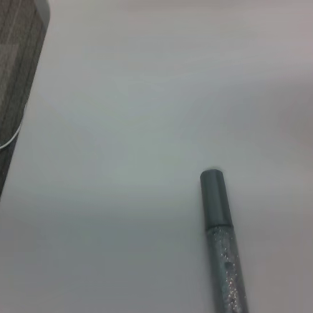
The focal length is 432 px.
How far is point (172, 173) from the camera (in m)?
0.243
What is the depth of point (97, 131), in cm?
26.4
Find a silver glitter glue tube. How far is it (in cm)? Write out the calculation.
Location: (225, 272)
Edges: (208, 259), (238, 255)
Span in the image = sqrt((238 - 208)^2 + (259 - 255)^2) = 30 px
True span: about 1.4 cm
Depth = focal length * true span / span in the image = 432 * 1.4 / 30 = 20.2 cm
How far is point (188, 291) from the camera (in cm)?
21.0
